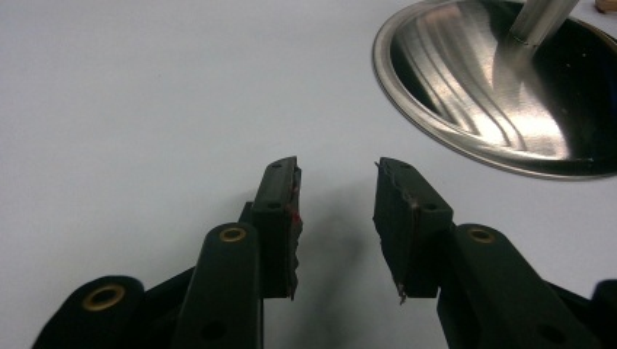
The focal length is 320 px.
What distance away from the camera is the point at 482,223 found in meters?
0.119

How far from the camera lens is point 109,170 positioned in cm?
13.2

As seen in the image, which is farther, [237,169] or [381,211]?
[237,169]

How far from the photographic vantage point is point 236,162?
135 mm

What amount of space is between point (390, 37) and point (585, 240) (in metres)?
0.135

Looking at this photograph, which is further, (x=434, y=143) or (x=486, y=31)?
(x=486, y=31)

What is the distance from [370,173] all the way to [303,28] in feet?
0.365

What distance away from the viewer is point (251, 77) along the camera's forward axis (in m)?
0.166

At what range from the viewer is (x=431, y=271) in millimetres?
69

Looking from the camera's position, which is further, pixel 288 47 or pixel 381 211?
pixel 288 47

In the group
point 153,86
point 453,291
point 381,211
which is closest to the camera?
point 453,291

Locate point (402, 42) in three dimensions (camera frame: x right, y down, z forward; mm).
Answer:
(53, -75, 178)

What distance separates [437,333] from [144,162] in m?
0.128

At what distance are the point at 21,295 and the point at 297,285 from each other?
0.091 metres

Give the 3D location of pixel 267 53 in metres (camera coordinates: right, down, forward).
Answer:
(-0.023, -0.069, 0.178)

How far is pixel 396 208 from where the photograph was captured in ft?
0.251

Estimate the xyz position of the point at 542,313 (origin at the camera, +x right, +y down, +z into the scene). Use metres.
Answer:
(0.034, 0.020, 0.045)

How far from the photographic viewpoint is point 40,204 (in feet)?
0.402

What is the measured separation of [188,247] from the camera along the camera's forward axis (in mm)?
113

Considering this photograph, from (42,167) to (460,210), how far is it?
17.2 centimetres

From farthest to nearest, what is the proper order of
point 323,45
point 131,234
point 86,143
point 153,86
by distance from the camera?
point 323,45 → point 153,86 → point 86,143 → point 131,234

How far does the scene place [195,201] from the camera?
4.88 inches

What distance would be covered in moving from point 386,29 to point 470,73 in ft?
0.183
